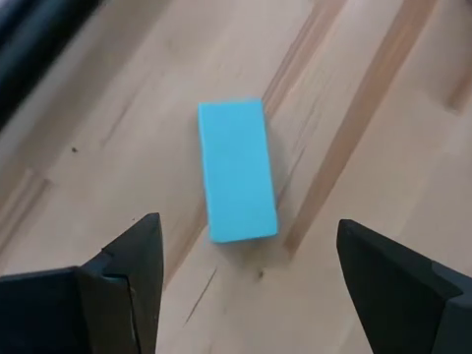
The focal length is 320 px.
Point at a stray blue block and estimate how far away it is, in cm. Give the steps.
Pixel: (235, 151)
Edges: (230, 102), (244, 239)
Apparent size = sqrt((244 - 230)^2 + (239 - 102)^2) = 138 px
Physical size: about 5.9 cm
Depth = focal length * physical size / apparent size = 320 * 5.9 / 138 = 13.7 cm
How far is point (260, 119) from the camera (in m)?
0.139
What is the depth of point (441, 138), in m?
0.170
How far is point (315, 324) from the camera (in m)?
0.149
